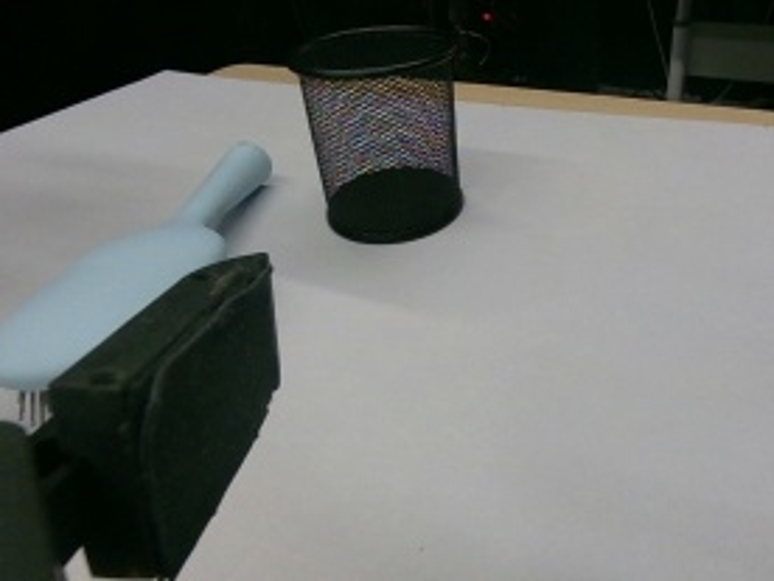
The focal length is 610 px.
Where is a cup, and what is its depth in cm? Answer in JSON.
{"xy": [377, 68], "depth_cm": 28.9}
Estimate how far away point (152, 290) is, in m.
0.259
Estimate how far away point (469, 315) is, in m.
0.284
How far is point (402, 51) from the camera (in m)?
0.330
